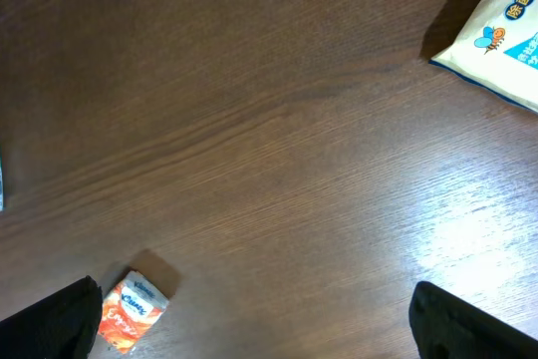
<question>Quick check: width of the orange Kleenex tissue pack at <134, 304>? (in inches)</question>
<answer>2.2 in</answer>
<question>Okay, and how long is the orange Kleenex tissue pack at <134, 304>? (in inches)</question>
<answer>3.1 in</answer>
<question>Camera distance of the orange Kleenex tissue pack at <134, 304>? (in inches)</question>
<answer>13.1 in</answer>
